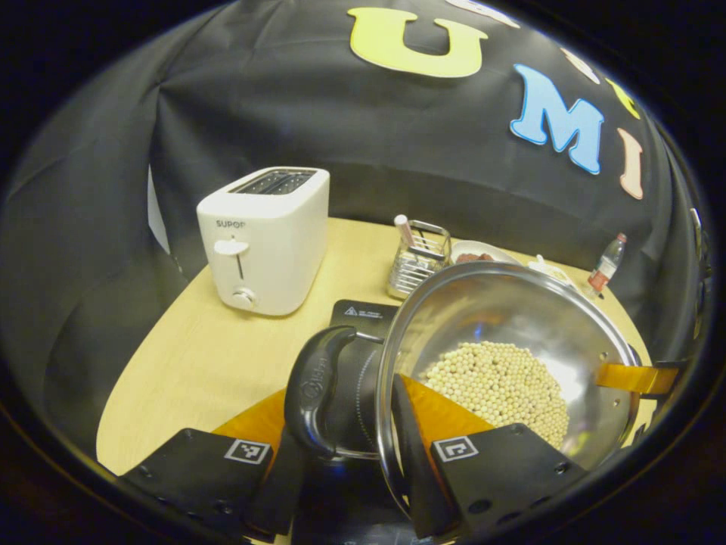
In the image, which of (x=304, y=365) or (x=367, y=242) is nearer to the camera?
(x=304, y=365)

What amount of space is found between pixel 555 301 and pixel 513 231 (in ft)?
1.373

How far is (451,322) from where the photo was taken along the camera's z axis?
0.675ft

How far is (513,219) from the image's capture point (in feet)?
1.695

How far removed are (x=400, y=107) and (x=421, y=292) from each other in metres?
0.445

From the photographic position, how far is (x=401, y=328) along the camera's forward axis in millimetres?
137

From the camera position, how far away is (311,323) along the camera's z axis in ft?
1.005

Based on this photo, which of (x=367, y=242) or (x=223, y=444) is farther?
(x=367, y=242)

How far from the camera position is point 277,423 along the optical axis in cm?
8.0

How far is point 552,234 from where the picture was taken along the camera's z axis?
20.84 inches

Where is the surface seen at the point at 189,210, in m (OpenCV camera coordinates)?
(-0.486, -0.202, 0.536)

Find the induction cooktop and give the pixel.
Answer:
(359, 313)

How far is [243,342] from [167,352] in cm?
11.8

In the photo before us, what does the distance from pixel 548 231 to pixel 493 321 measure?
0.529m

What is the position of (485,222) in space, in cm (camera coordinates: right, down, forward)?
(30.5, -13.9, 53.4)

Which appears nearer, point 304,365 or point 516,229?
point 304,365

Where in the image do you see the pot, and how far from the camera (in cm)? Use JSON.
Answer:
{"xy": [506, 356], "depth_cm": 20.0}

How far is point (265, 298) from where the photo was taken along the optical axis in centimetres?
28.7

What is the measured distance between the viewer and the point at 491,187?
1.523ft
